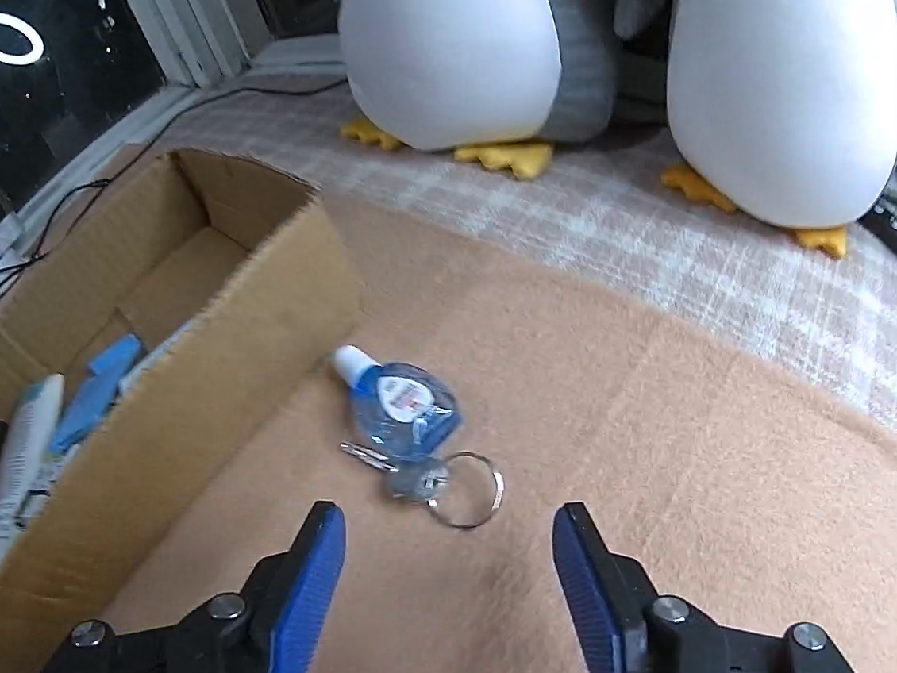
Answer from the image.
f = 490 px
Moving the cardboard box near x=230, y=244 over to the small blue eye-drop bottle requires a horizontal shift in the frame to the right.
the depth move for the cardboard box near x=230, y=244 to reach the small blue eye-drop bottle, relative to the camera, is closer
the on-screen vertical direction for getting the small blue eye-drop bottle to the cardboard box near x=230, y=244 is up
